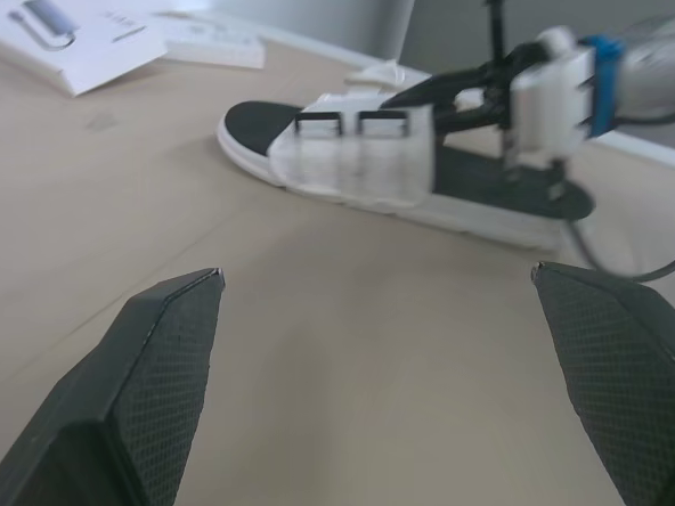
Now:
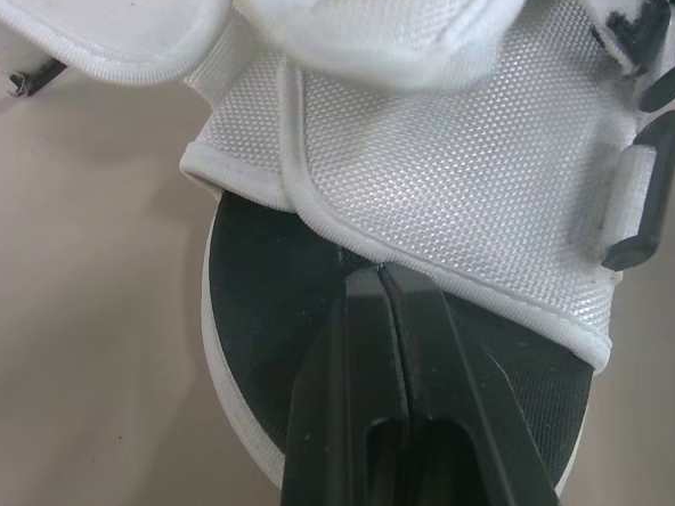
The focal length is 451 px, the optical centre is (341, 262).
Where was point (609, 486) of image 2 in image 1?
out of view
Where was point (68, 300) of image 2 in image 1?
out of view
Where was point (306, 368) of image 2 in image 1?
on the gripper
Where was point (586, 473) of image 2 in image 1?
out of view
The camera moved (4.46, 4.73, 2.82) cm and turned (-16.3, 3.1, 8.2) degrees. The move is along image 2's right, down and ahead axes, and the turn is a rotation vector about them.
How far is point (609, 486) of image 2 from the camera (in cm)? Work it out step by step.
Same point in image 1: out of view, so can't triangulate
Depth ~ 9.6 cm
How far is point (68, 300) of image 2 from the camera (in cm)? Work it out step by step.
Same point in image 1: out of view, so can't triangulate
Depth ~ 11.6 cm
